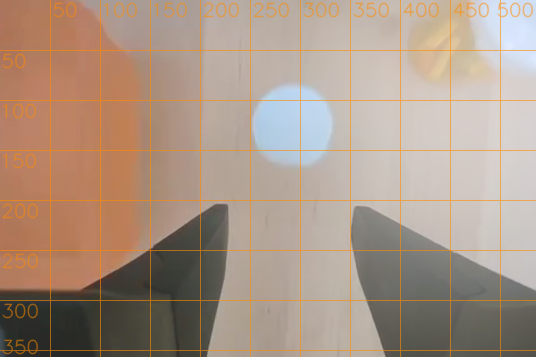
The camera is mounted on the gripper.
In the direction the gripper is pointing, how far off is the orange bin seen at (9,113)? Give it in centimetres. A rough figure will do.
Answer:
About 8 cm.
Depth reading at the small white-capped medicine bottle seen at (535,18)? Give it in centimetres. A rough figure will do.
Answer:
About 11 cm.
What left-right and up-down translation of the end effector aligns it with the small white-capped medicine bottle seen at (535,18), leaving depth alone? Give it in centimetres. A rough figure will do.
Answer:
Right by 7 cm, then up by 6 cm.
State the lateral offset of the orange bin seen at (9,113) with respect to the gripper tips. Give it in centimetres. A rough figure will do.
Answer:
Left by 14 cm.
